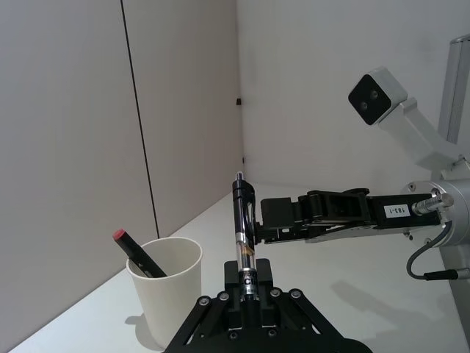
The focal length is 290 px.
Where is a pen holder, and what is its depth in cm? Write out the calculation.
Pixel: (169, 297)
Opposite edges: (140, 301), (200, 278)
Span in pixels = sqrt((200 - 140)^2 + (301 - 278)^2) = 64 px
Physical span: about 7.1 cm
Distance = focal length * physical span / span in pixels = 290 * 7.1 / 64 = 32.2 cm
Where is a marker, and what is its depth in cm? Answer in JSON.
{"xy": [136, 254], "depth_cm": 33.6}
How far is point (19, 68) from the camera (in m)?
0.343
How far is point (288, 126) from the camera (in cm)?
79.4
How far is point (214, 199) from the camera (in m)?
0.777
